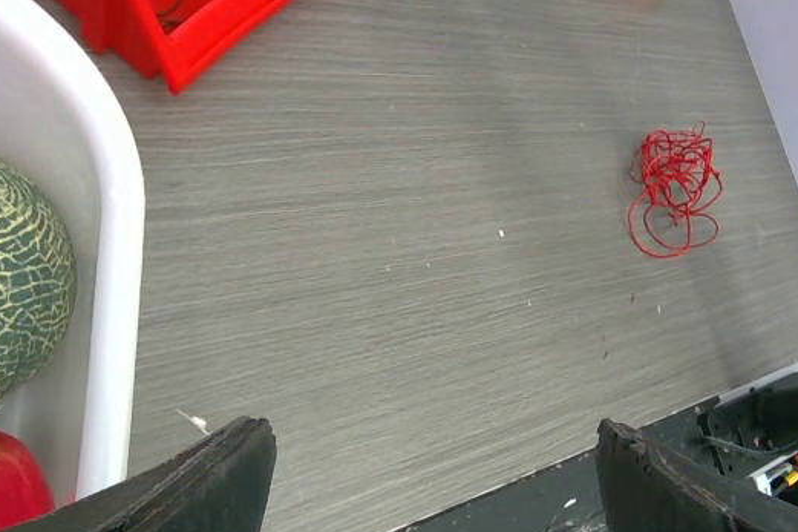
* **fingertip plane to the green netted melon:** 93 mm
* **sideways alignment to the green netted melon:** 159 mm to the left
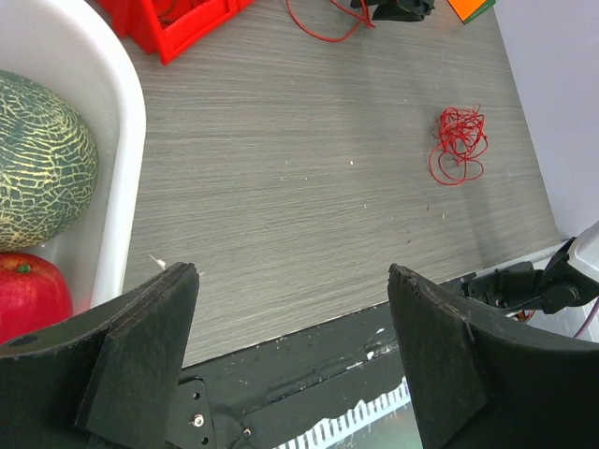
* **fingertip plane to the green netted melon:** 94 mm
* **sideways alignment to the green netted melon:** 147 mm to the left
